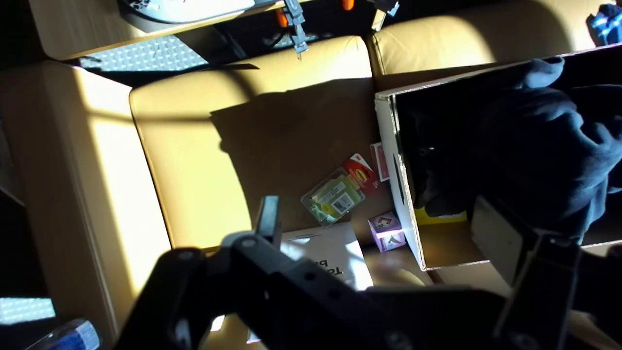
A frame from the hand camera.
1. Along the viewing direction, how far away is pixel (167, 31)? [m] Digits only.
0.561
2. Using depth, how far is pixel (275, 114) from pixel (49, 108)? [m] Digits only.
0.440
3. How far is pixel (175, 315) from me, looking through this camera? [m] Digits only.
0.084
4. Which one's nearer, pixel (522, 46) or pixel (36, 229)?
pixel (36, 229)
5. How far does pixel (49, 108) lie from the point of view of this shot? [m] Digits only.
0.617
